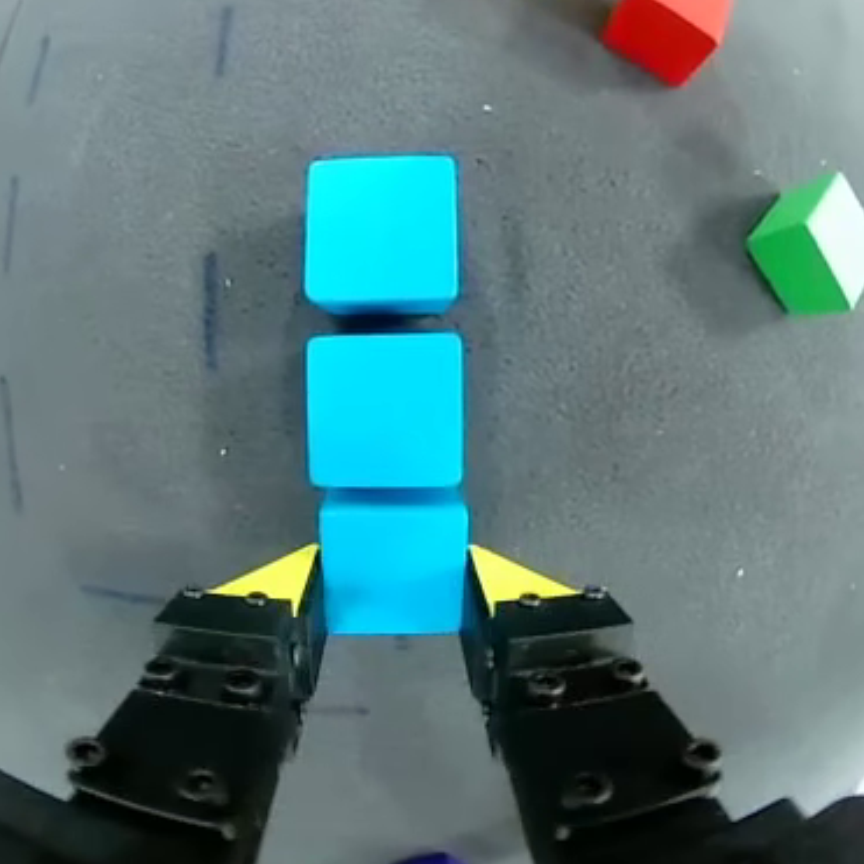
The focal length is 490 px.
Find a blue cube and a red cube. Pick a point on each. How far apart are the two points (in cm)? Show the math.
Blue cube: pixel (383, 215), depth ≈ 9.3 cm
Red cube: pixel (667, 24), depth ≈ 9.6 cm
Difference in the image plane ≈ 10.3 cm
Depth difference = 9.6 − 9.3 = 0.3 cm
Straight-line distance = √(difference in the image plane² + depth difference²) = √(10.3² + 0.3²) = 10.3 cm
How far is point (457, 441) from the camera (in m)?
0.093
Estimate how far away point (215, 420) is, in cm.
12.6
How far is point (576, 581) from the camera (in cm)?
12.2
